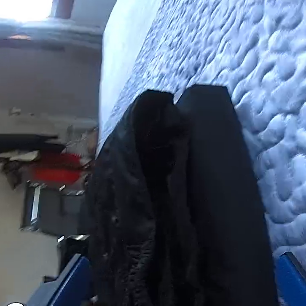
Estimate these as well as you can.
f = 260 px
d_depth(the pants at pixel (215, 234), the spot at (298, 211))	1.1 in
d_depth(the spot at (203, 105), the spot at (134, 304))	1.4 in
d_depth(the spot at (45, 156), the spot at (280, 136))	87.7 in
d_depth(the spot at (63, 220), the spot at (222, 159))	77.4 in
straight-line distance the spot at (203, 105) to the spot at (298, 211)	4.1 in
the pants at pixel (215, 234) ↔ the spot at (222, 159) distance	2.0 in
